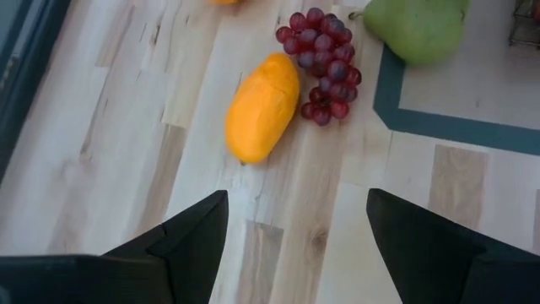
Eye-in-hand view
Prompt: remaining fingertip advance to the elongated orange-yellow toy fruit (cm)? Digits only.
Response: 16.1

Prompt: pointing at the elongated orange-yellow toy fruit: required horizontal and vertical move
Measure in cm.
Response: 2.0 left, 0.9 up

